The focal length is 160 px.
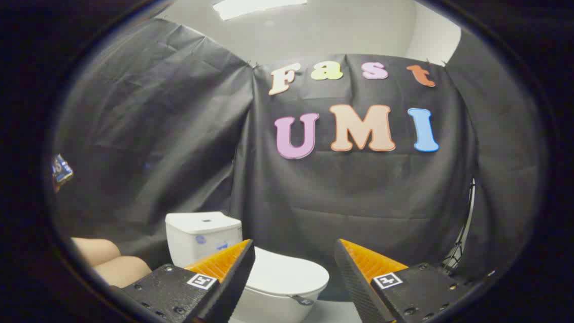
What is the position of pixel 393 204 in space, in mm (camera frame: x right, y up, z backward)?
(518, -241, -653)

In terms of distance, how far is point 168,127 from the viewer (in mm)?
697

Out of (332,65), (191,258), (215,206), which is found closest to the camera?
(191,258)

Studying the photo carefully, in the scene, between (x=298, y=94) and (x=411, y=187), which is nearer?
(x=411, y=187)

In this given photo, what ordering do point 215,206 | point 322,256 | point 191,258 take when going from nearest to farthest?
point 191,258 < point 322,256 < point 215,206

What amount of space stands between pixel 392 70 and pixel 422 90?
28.3 cm

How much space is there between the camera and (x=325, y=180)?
84.6cm

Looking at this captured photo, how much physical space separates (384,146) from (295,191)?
568 millimetres

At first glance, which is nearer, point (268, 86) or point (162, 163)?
point (162, 163)

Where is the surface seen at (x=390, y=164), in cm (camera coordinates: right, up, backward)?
(52.4, -1.3, -71.3)

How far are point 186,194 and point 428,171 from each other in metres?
1.280

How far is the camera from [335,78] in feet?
3.215

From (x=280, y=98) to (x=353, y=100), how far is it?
51.6cm

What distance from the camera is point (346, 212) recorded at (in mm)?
748

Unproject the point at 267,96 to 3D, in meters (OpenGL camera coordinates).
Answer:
(-0.163, 0.584, -1.179)

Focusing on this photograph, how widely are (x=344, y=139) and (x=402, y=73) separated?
78.3cm

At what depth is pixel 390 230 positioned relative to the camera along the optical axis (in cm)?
61.9

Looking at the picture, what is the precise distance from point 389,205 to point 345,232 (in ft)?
0.887

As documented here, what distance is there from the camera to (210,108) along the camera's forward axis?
943 mm

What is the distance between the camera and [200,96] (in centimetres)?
87.9

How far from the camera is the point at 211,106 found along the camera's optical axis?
954mm

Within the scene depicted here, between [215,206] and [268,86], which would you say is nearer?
[215,206]

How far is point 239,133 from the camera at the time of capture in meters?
1.102
